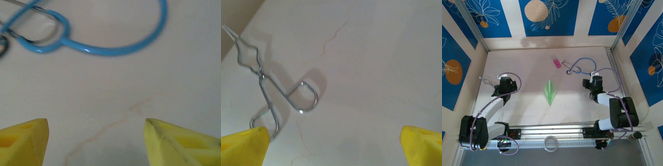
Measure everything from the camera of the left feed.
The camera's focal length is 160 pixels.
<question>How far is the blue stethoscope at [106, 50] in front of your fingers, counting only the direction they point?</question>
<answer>Roughly 10.5 cm ahead of the tips.</answer>
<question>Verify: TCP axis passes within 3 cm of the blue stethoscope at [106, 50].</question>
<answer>Yes.</answer>
